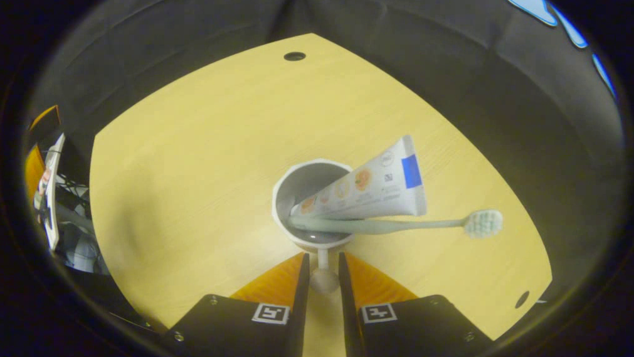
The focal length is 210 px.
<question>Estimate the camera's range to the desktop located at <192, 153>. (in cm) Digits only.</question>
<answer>30.8</answer>
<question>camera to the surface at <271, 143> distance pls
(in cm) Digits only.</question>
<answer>31.7</answer>
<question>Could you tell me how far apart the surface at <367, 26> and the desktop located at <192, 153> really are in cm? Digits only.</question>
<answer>54.5</answer>
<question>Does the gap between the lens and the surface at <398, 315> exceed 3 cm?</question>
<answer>Yes</answer>
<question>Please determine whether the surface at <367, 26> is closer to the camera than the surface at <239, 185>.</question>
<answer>No</answer>
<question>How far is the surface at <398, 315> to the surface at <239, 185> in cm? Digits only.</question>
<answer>26.6</answer>
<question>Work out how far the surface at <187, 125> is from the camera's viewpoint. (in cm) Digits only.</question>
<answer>34.1</answer>
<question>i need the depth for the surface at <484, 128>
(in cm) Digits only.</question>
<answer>30.9</answer>
